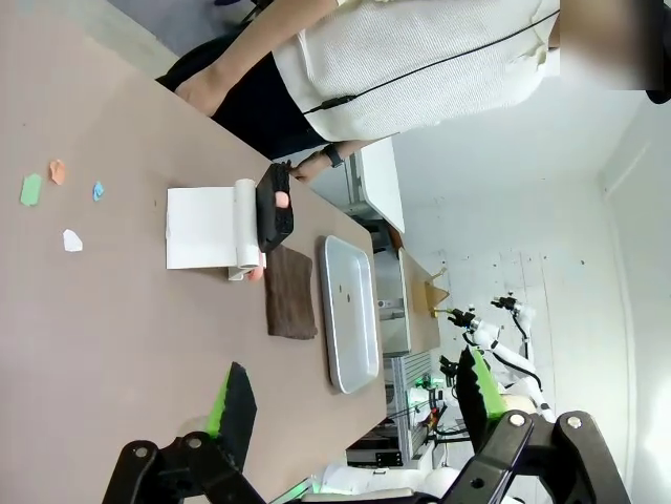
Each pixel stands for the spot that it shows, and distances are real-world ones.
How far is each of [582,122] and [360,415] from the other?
9.626 ft

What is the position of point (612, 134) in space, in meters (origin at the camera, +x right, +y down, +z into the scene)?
(2.345, -1.192, 2.557)

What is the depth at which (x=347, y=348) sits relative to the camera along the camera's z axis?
0.922 metres

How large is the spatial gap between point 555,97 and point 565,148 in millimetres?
863

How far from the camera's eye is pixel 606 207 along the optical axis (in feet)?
11.095

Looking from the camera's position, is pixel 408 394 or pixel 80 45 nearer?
pixel 80 45

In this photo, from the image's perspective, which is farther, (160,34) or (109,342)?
(160,34)

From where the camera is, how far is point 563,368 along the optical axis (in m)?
3.451

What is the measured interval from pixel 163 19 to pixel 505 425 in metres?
1.880

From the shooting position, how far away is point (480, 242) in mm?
4008

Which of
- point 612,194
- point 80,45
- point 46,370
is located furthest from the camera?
point 612,194

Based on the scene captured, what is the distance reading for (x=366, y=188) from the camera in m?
1.344

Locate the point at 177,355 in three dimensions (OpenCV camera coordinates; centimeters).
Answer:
(-19.8, 9.9, 41.6)

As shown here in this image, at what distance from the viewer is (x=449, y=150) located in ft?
10.521

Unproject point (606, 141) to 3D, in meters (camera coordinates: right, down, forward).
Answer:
(2.362, -1.172, 2.683)

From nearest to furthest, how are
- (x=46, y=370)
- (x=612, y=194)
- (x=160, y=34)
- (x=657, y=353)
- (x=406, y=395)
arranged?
(x=46, y=370) → (x=160, y=34) → (x=406, y=395) → (x=657, y=353) → (x=612, y=194)

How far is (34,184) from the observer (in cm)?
26.1

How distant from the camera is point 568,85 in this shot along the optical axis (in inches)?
82.48

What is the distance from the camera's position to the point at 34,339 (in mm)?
248

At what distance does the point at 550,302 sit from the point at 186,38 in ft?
12.900

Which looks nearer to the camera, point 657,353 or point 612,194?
point 657,353

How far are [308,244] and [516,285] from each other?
357.4 centimetres

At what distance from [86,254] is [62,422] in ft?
0.538
